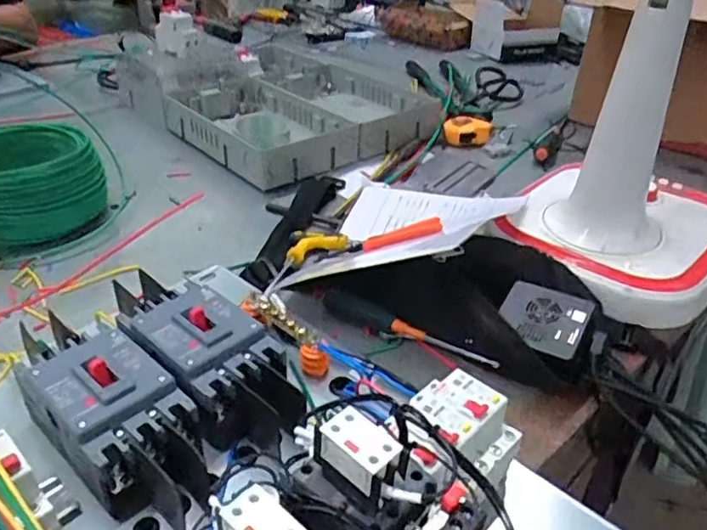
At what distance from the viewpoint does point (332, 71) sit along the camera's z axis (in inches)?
45.18

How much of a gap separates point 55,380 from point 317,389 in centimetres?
20.6

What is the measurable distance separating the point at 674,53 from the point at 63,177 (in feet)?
2.345

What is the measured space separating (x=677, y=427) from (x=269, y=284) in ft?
1.348

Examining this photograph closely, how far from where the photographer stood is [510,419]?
20.83 inches

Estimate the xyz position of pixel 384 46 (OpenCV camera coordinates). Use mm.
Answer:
(77, -540, 1506)

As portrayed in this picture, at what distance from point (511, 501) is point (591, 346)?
168 millimetres

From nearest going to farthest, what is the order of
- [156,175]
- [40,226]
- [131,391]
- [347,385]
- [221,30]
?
[131,391] < [347,385] < [40,226] < [156,175] < [221,30]

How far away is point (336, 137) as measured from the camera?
893mm

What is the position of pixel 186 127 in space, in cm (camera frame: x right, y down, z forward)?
(-26.1, -21.5, 95.3)

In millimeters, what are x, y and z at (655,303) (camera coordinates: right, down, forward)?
(305, 39, 616)

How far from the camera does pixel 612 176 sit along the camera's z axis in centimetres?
83.7

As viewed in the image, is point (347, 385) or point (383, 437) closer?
point (383, 437)

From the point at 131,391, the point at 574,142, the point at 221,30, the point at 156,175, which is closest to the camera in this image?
the point at 131,391

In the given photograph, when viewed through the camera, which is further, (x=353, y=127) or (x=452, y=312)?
(x=353, y=127)

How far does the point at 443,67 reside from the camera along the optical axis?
4.276 ft

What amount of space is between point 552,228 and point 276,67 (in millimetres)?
793

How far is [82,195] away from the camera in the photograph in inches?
29.91

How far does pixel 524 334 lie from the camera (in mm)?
530

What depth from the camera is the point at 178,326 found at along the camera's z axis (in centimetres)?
48.6

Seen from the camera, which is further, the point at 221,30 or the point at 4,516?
the point at 221,30

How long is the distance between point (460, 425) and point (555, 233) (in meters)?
0.347

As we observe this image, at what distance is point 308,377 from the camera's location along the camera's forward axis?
21.13 inches
